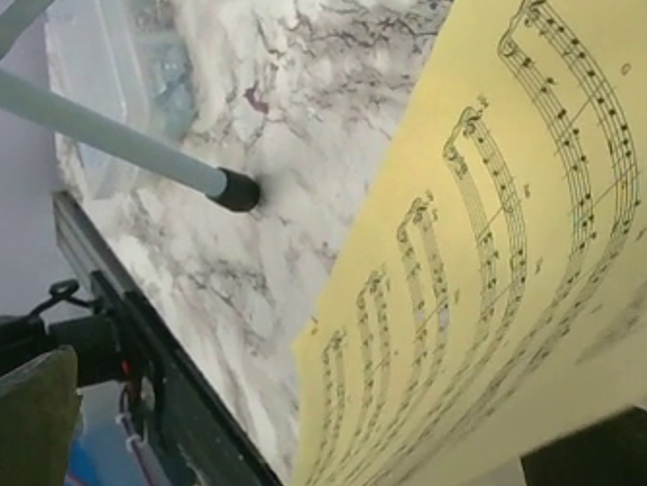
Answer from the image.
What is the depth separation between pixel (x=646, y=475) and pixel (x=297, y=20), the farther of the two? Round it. 24 centimeters.
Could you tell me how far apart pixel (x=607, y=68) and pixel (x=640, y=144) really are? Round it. 2 centimeters.
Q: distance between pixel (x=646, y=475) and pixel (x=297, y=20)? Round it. 27 centimeters.
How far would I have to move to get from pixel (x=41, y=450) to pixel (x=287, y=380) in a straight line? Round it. 27 centimeters.
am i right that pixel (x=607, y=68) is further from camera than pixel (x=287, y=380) No.
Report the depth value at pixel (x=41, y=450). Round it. 13 centimeters.
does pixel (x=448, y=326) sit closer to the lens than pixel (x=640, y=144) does No.
